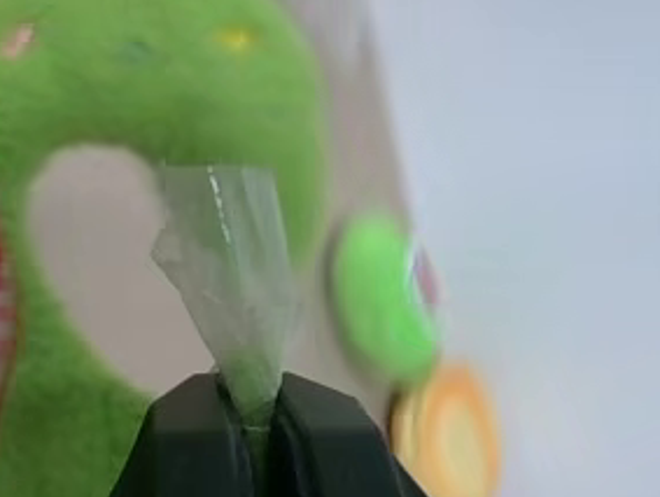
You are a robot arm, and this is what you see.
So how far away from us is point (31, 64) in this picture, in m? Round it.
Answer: Around 0.13 metres.
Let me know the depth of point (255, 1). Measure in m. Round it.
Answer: I'd say 0.14 metres.
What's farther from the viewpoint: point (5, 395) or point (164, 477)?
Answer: It would be point (5, 395).
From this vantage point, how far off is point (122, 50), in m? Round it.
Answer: Close to 0.12 metres.
